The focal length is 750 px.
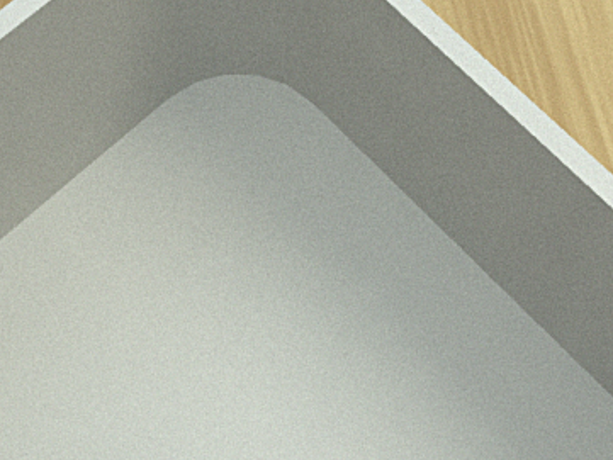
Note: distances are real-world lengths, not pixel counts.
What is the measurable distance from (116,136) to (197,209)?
0.111ft

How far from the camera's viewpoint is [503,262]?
210 mm

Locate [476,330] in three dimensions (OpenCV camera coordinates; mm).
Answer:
(50, 29, 223)

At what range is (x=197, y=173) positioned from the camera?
229 mm

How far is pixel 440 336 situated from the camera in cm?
22.2

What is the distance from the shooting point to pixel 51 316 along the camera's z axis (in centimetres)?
21.7

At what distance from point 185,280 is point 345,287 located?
0.05 meters

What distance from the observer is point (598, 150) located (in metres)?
0.24

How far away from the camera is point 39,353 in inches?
8.44

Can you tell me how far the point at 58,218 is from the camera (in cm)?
22.4

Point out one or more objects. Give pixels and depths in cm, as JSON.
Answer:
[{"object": "bin", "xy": [240, 274], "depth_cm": 22.3}]

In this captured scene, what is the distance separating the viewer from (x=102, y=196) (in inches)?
8.91

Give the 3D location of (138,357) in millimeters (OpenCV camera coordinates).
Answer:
(-49, 37, 216)
